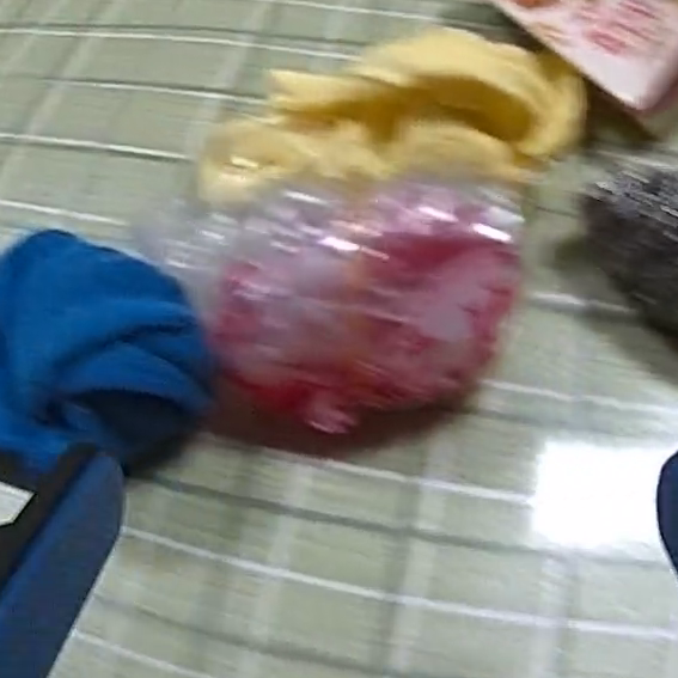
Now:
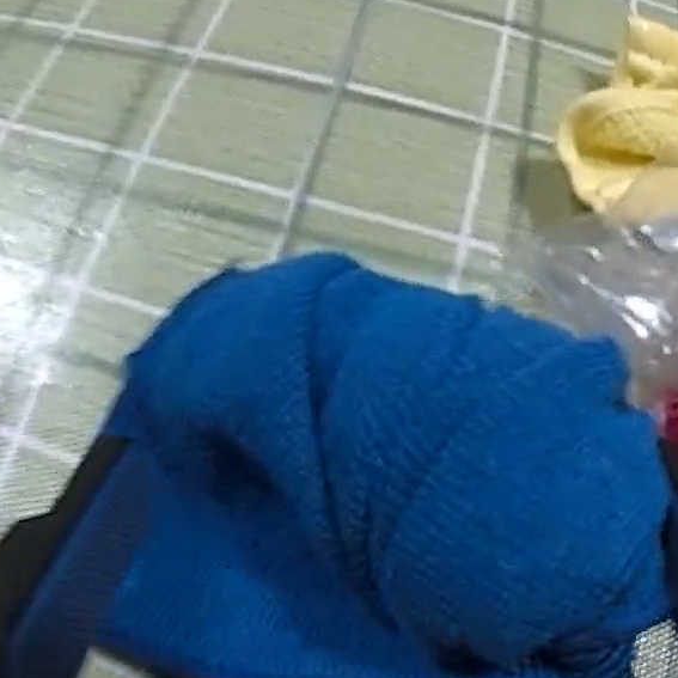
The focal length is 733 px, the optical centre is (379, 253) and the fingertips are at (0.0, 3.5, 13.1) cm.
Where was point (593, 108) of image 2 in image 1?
[225, 135]
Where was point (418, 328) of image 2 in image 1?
[62, 260]
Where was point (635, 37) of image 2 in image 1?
[280, 84]
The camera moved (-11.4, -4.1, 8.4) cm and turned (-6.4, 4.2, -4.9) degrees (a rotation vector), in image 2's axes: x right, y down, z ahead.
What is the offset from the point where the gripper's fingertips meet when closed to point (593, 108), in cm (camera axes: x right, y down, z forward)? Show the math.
In image 1: (225, 135)
Lens distortion: small
Without the rotation = (225, 135) rotated by (6.4, -4.2, 4.9) degrees = (178, 30)
Disparity in x = 178 − 593 = -415 px
Pixels from centre = 178 − 379 = -201 px
Depth = (focal length × move right − pixels from centre × move ahead) / disparity = (733 × (-11.4) − (-201) × 8.4) / (-415) = (-8356.2 − (-1688.4)) / (-415) = -6667.8 / (-415) = 16.1 cm
Right of the camera ≈ 4.9 cm
Down from the camera ≈ -3.3 cm
Offset = (right, down, depth) − fingertips = (4.9, -3.3, 16.1) − (0.0, 3.5, 13.1) = (4.9, -6.8, 3.0) cm
Is that point where the fingertips would close? no
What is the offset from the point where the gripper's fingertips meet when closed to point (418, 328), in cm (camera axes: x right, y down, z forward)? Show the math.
In image 1: (62, 260)
Lens distortion: too large to triangulate
Depth ≈ 10.2 cm
Right of the camera = (x − centre x) × depth / focal length = (418 − 379) × 10.2 / 733 = 0.5 cm
Down from the camera = (y − centre y) × depth / focal length = (328 − 253) × 10.2 / 733 = 1.0 cm
Offset = (right, down, depth) − fingertips = (0.5, 1.0, 10.2) − (0.0, 3.5, 13.1) = (0.5, -2.5, -2.9) cm
Is that point where the fingertips would close? no
